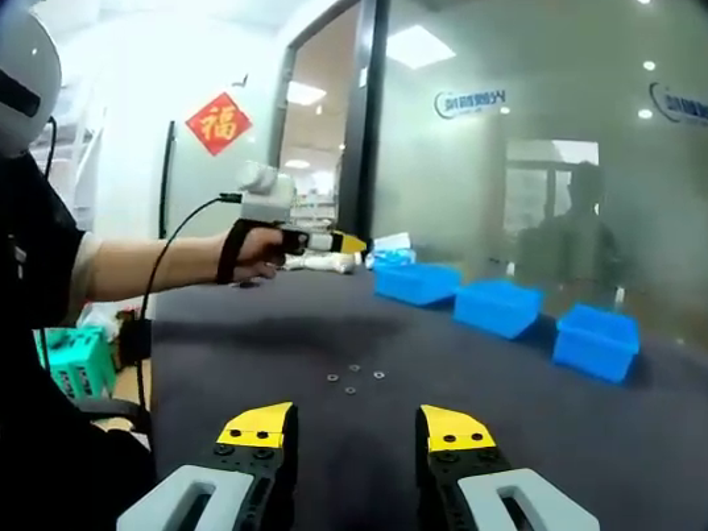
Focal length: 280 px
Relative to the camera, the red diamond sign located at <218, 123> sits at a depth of 1.47 m.
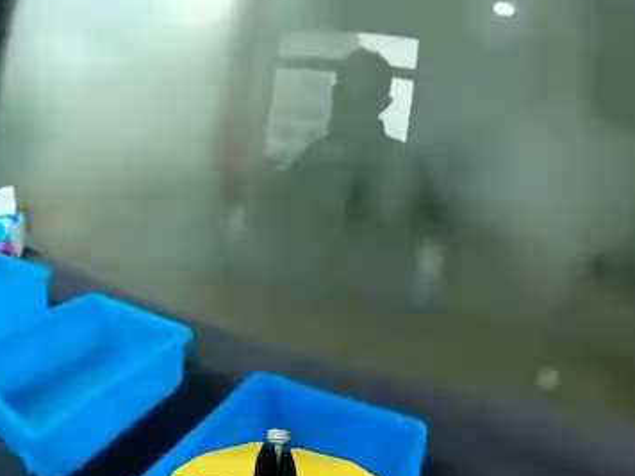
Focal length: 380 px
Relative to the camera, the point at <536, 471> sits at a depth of 0.23 m.
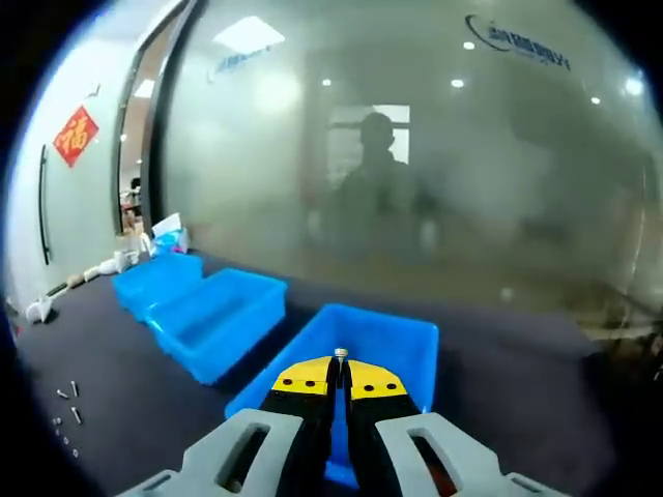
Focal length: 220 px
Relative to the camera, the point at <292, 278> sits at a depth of 0.41 m.
